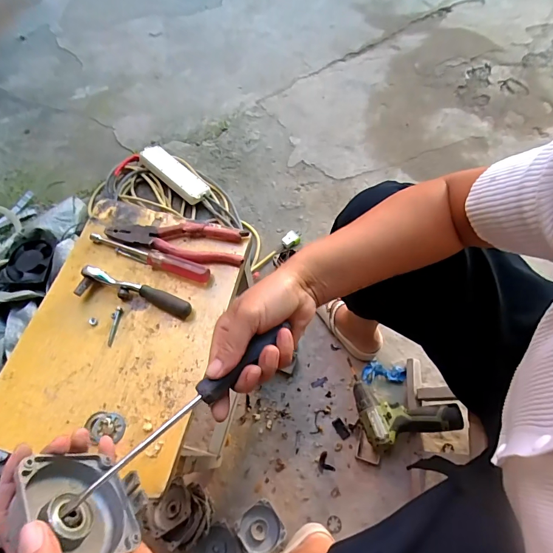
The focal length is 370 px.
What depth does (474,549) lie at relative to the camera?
0.390 metres

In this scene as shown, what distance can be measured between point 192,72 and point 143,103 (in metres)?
0.209

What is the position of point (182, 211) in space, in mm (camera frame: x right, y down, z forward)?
(-269, -186, 1043)

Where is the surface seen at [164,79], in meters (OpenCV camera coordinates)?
(-0.389, -0.688, 1.278)

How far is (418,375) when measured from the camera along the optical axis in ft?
2.802

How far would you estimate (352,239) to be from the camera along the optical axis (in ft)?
1.196

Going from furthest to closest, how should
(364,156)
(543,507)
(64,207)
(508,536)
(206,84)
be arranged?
(206,84)
(364,156)
(64,207)
(508,536)
(543,507)

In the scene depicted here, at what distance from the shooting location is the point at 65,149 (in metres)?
1.194

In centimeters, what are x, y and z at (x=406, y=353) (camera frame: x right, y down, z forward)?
(31.1, 18.5, 87.7)

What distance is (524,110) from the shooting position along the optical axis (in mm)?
1189

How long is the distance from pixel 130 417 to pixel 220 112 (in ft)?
3.771

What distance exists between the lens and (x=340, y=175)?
3.651ft

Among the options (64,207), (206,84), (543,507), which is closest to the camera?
(543,507)

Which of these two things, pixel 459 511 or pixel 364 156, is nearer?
pixel 459 511

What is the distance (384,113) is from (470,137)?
0.279 metres

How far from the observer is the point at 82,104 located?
1.276 m

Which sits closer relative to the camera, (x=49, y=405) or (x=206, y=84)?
(x=49, y=405)

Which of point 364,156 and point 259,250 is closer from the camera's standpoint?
point 259,250

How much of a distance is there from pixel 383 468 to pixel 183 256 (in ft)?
2.051

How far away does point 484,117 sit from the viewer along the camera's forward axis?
3.901ft

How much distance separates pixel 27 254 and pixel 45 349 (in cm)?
56.5

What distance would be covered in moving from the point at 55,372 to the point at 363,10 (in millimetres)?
1667

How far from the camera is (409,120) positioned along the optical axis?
1.188m
